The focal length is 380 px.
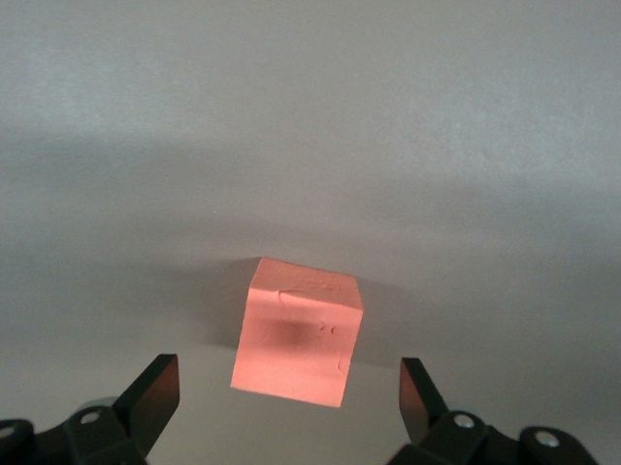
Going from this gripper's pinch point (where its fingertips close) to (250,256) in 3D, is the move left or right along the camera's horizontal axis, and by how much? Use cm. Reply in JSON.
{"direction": "left", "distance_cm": 3.0}

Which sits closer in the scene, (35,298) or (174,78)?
(174,78)

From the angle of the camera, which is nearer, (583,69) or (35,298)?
(583,69)

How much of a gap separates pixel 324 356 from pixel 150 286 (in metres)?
0.128

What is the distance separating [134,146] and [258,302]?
0.125 m

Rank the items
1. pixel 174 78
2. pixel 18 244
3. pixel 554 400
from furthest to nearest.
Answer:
1. pixel 554 400
2. pixel 18 244
3. pixel 174 78

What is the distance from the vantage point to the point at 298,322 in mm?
198

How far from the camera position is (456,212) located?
0.783ft

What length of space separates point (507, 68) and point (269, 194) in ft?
0.526

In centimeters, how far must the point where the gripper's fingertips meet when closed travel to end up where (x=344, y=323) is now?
4.6

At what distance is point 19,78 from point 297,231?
18.6cm

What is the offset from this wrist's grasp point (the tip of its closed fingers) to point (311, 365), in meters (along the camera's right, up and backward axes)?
(0.009, -0.007, -0.038)

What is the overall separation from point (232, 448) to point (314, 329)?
0.147m

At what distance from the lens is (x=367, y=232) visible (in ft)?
0.793

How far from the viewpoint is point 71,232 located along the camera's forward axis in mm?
240

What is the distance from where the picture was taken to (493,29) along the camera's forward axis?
21.4cm

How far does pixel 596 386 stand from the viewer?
0.268 metres

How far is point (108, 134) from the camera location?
0.227 metres

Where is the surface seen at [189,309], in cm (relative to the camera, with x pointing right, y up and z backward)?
(-8.3, -4.9, -25.3)

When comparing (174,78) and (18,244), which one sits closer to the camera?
(174,78)

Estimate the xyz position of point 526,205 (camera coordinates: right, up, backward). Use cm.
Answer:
(13.6, 2.0, -23.8)

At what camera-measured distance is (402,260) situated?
9.68 inches

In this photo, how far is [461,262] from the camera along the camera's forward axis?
0.808 feet

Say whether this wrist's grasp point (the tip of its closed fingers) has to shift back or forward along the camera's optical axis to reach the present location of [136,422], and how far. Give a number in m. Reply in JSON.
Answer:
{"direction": "back", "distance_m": 0.049}

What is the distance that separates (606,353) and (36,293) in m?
0.395

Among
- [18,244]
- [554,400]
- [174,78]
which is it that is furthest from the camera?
[554,400]

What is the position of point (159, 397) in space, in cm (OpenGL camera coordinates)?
(-5.4, -5.7, -13.2)
